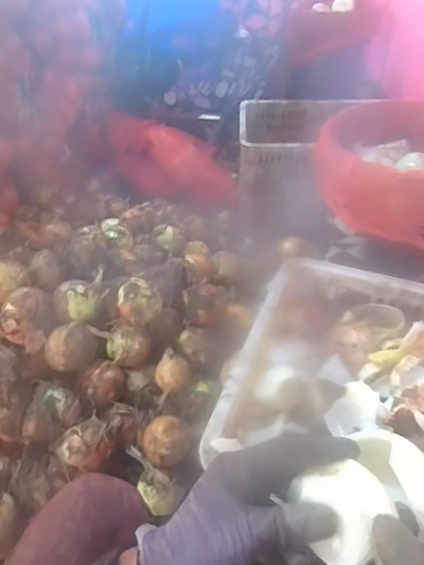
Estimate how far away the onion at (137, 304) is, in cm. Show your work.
Endpoints: (140, 278), (140, 325)
True span ≈ 8.4 cm
Span in pixels = 325 − 278 = 47 px
Focal length ≈ 440 px
Depth = focal length × true span / span in pixels = 440 × 8.4 / 47 = 78.6 cm
